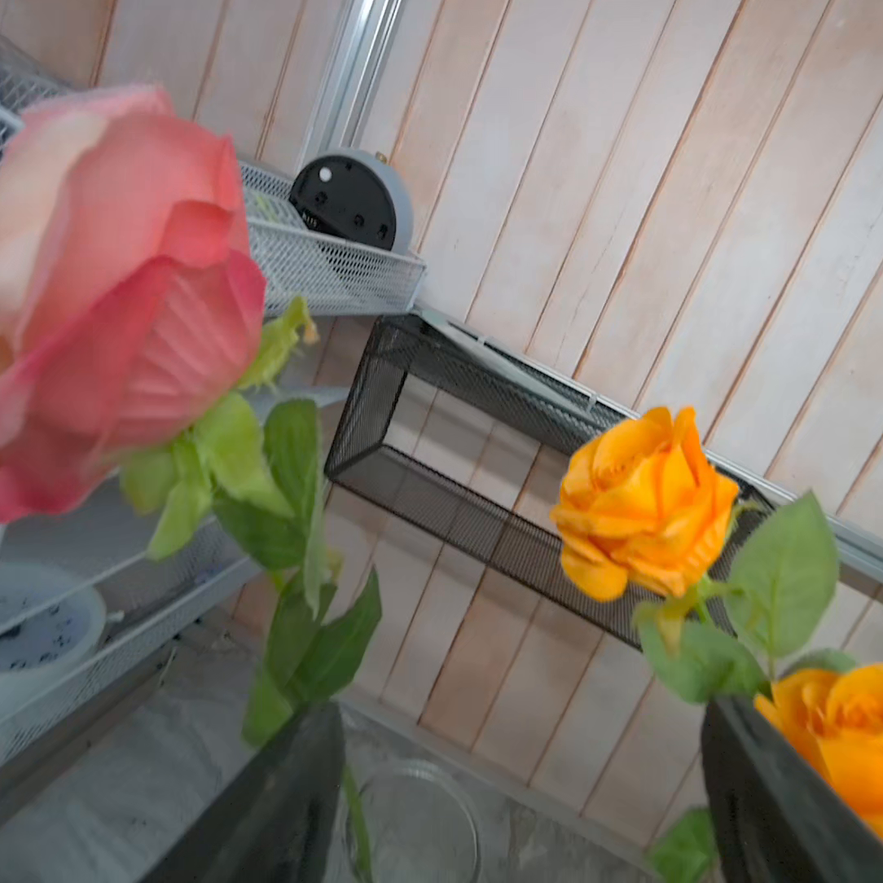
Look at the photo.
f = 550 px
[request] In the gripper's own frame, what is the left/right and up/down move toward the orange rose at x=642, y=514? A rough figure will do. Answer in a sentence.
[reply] Go 4 centimetres to the right and 2 centimetres down.
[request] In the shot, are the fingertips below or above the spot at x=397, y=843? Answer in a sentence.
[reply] In the shot, the fingertips are above the spot at x=397, y=843.
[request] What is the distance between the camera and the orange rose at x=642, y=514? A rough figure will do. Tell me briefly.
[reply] Approximately 18 centimetres.
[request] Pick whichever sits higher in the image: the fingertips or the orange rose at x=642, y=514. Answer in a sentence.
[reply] In the image, the orange rose at x=642, y=514 appears higher than the fingertips.
